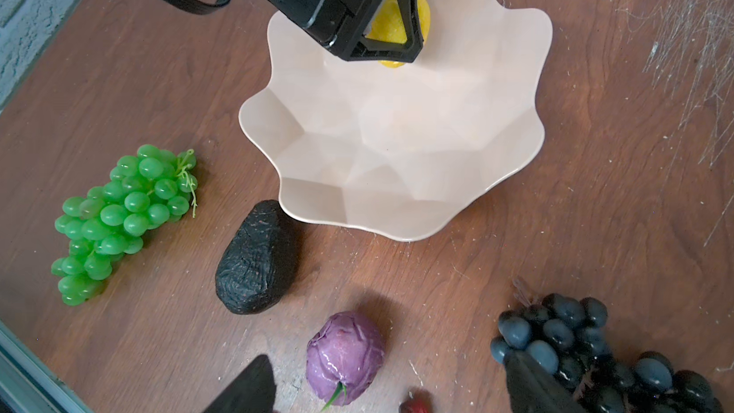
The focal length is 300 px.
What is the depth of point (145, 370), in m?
0.288
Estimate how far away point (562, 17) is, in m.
0.298
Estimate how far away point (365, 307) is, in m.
0.262
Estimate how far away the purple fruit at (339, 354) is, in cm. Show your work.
Physical size ~ 5.1 cm
Opposite edges: (315, 334), (371, 381)
Size in the image = sqrt((371 - 315)**2 + (381 - 334)**2) = 73 px
Distance = focal length * physical size / size in the image = 300 * 5.1 / 73 = 21.0 cm
